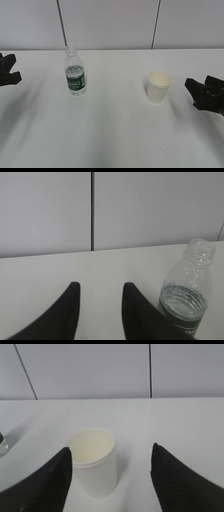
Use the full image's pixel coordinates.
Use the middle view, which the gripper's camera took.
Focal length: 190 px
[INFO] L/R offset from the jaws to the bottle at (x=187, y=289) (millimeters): 106 right
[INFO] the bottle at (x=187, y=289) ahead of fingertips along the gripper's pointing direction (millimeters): 100
